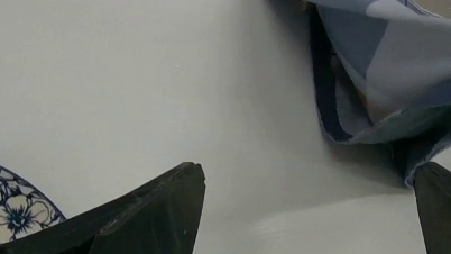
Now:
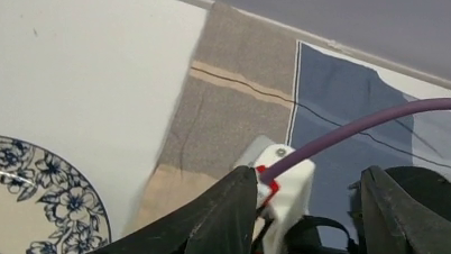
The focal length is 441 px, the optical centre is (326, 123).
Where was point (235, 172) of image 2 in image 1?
on the gripper
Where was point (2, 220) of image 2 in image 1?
out of view
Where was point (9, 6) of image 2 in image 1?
out of view
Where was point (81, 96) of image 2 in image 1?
out of view
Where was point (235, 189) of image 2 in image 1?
on the gripper
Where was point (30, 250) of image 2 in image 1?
out of view
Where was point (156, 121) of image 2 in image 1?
out of view
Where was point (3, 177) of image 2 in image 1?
out of view
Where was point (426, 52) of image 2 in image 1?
out of view
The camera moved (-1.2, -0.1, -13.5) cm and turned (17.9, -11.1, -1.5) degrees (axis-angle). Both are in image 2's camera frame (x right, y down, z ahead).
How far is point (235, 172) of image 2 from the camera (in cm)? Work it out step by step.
In image 1: it moves with the camera, so can't triangulate
Depth ≈ 13.5 cm
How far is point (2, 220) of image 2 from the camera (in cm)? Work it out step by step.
In image 1: out of view, so can't triangulate
Depth ≈ 36.1 cm
